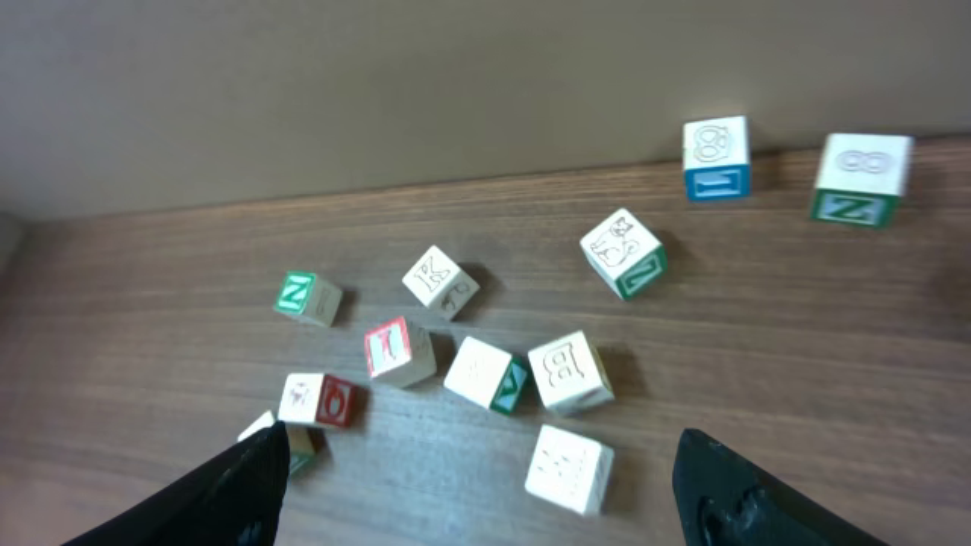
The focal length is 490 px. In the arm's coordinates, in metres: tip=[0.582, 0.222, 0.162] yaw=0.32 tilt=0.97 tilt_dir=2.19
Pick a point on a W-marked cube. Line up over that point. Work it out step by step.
W-marked cube: pixel (487, 376)
Spot straight below the gripper: (621, 497)
Gap right in the picture ≈ -0.056 m
Gap up in the picture ≈ 0.056 m
Picture right, in the arm's axes = (cos(yaw), sin(yaw)) = (cos(0.32), sin(0.32)) = (0.949, 0.315)
Picture up, in the arm's axes = (-sin(yaw), cos(yaw)) = (-0.315, 0.949)
Move = gap right · picture right + gap up · picture up = -0.056 · (0.949, 0.315) + 0.056 · (-0.315, 0.949) = (-0.071, 0.036) m
New position = tip + move = (0.582, 0.222) + (-0.071, 0.036) = (0.511, 0.258) m
Distance to move = √((-0.071)² + 0.036²) = 0.080 m
Lined up before moving (within 0.02 m)? 0.080 ≥ 0.02, so no
